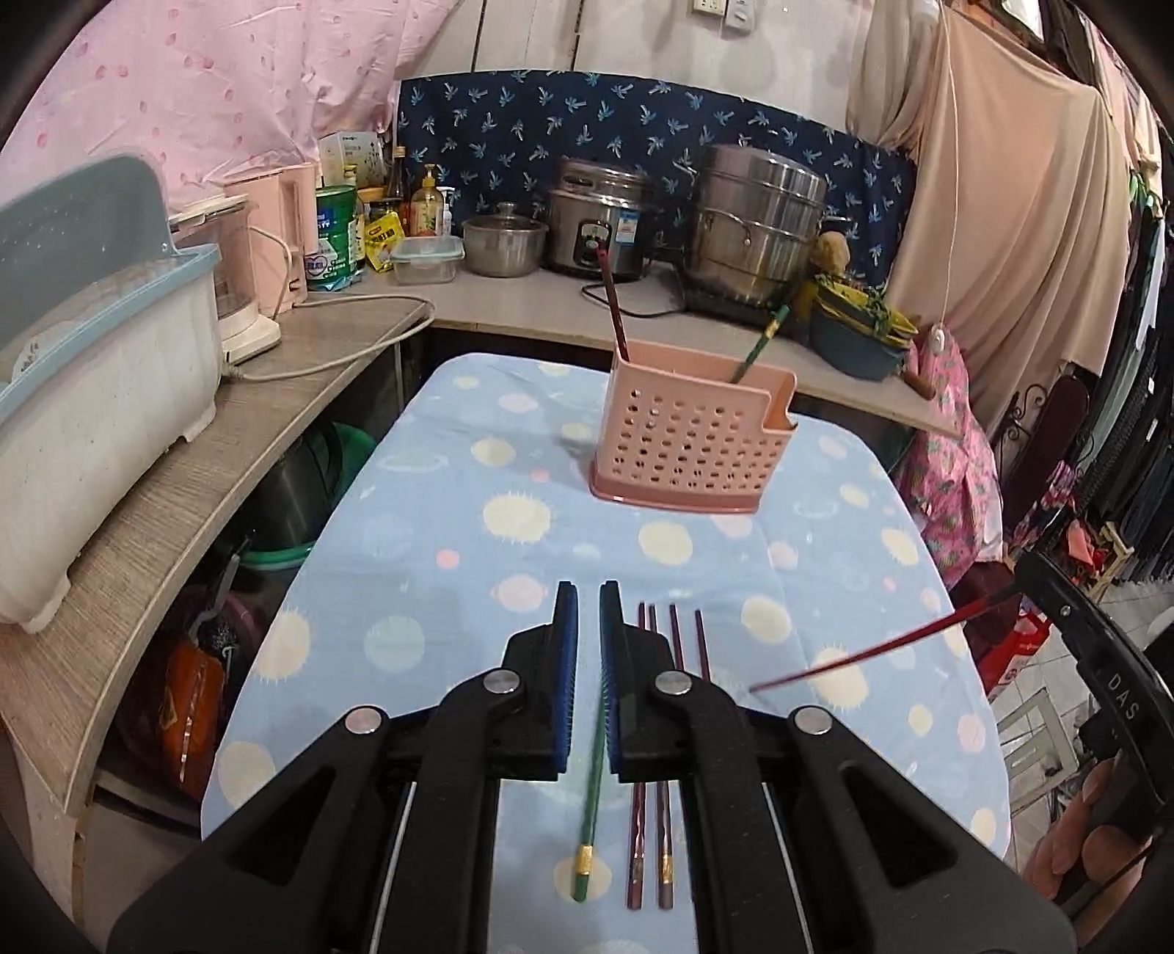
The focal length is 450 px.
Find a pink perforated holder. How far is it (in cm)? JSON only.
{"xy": [690, 448], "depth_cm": 40.4}
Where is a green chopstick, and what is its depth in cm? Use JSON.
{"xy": [591, 808], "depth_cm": 22.5}
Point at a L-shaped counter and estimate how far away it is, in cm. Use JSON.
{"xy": [221, 412], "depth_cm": 36.9}
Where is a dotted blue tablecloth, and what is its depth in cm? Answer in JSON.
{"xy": [456, 588], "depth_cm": 33.5}
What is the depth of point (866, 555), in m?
0.437
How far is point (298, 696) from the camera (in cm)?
23.7
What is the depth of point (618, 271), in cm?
90.9
